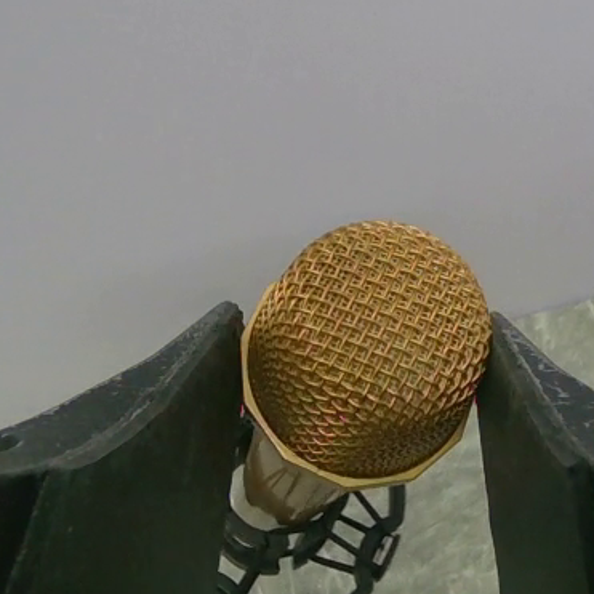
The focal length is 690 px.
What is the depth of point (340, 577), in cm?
52.4
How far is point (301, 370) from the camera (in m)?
0.123
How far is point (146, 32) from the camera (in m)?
0.320
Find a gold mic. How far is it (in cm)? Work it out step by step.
Position in the image: (365, 340)
Endpoints: (357, 489), (373, 222)
Apparent span = √((373 - 357)² + (489 - 222)²) = 267 px
Actual span ≈ 4.9 cm
Depth = focal length × actual span / apparent span = 690 × 4.9 / 267 = 12.7 cm
